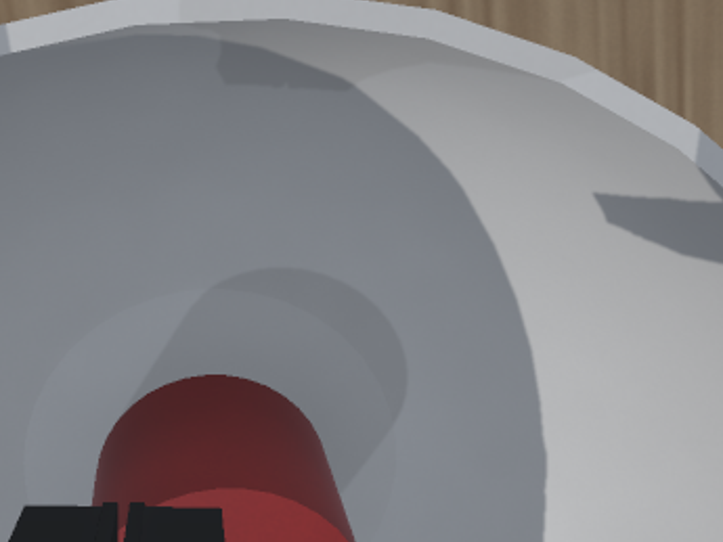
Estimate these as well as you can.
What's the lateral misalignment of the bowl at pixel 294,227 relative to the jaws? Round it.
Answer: right: 2cm
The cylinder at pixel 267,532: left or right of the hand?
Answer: right
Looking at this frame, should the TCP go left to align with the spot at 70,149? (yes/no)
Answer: yes
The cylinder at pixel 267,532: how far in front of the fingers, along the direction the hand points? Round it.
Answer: around 6cm
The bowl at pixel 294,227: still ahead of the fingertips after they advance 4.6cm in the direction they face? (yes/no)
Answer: yes
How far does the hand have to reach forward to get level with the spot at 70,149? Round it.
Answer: around 8cm
